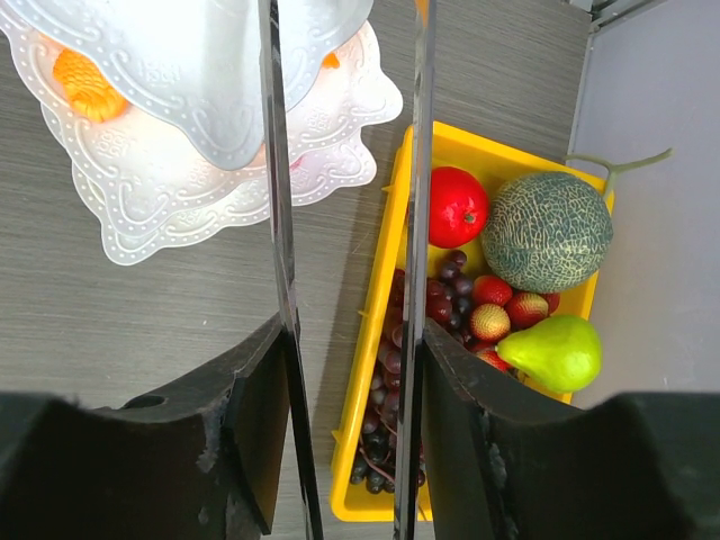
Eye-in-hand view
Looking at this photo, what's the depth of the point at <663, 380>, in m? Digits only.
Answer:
0.417
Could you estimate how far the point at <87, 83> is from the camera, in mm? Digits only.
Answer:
230
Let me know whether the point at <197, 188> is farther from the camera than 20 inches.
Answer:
no
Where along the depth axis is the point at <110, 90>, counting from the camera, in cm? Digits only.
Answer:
23.4
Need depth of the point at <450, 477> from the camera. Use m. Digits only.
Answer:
0.085
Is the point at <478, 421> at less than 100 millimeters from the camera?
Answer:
yes
